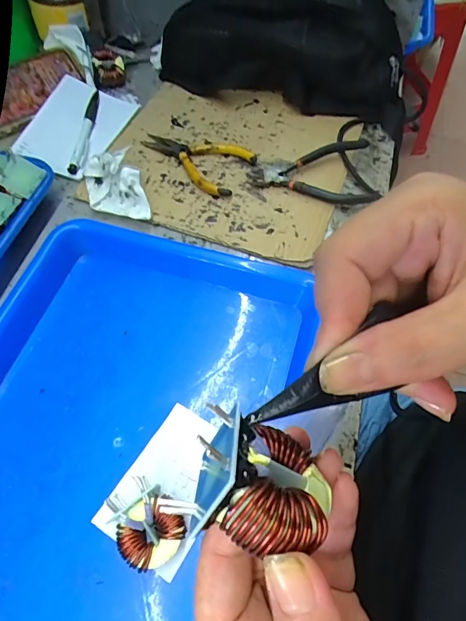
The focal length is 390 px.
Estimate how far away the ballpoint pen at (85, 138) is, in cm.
43.5
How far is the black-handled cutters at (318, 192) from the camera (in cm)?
40.0
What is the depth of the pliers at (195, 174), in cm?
41.8
